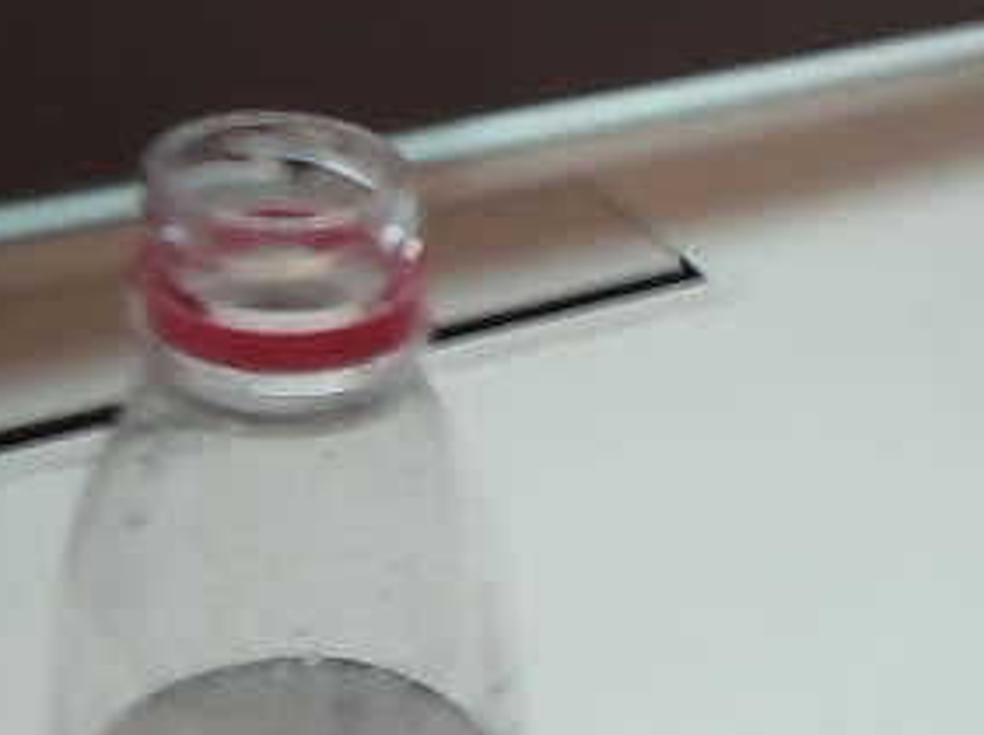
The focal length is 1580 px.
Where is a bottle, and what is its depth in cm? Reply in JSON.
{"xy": [285, 687], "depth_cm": 18.4}
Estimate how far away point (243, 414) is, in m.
0.173
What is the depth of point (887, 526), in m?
0.508
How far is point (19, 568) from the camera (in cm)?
46.2
